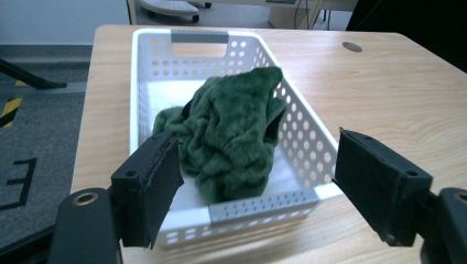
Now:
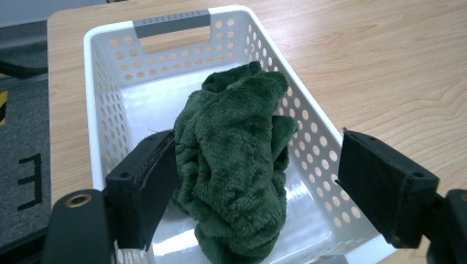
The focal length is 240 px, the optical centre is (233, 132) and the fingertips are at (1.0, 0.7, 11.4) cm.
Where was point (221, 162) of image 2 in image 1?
[228, 112]
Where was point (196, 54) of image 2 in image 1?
[212, 65]
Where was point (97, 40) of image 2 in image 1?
[142, 37]
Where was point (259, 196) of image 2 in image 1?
[254, 134]
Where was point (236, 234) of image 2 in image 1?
[232, 166]
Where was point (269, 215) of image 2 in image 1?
[259, 152]
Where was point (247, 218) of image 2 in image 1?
[243, 148]
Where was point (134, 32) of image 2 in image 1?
[170, 37]
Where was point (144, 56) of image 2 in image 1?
[172, 58]
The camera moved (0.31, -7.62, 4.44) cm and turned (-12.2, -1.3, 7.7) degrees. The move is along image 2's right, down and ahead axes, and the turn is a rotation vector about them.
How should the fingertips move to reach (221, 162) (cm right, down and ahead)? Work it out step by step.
In image 1: (228, 112)
Lens distortion: small
Corrected for the turn = (228, 112) rotated by (12.2, 1.3, -7.7) degrees = (227, 59)
Disparity in y = 59 - 162 = -103 px
Pixels from centre = 59 - 132 = -73 px
Depth = (focal length × move down - pixels from centre × move ahead) / disparity = (240 × (-7.62) - (-73) × 4.44) / (-103) = (-1828.8 - (-324.12)) / (-103) = -1504.68 / (-103) = 14.6 cm
Right of the camera = (x - centre x) × depth / focal length = (221 - 233) × 14.6 / 240 = -0.7 cm
Down from the camera = (y - centre y) × depth / focal length = (162 - 132) × 14.6 / 240 = 1.8 cm
From the fingertips = (right, down, depth) - fingertips = (-0.7, 1.8, 14.6) - (1.0, 0.7, 11.4) = (-1.7, 1.1, 3.2) cm
Between the fingers? no
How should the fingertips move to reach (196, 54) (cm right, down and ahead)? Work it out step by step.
In image 1: (212, 65)
Lens distortion: small
Corrected for the turn = (212, 65) rotated by (12.2, 1.3, -7.7) degrees = (203, 9)
Disparity in y = 9 - 54 = -45 px
Pixels from centre = 9 - 132 = -123 px
Depth = (focal length × move down - pixels from centre × move ahead) / disparity = (240 × (-7.62) - (-123) × 4.44) / (-45) = (-1828.8 - (-546.12)) / (-45) = -1282.68 / (-45) = 28.5 cm
Right of the camera = (x - centre x) × depth / focal length = (196 - 233) × 28.5 / 240 = -4.4 cm
Down from the camera = (y - centre y) × depth / focal length = (54 - 132) × 28.5 / 240 = -9.3 cm
From the fingertips = (right, down, depth) - fingertips = (-4.4, -9.3, 28.5) - (1.0, 0.7, 11.4) = (-5.4, -10.0, 17.1) cm
Between the fingers? no
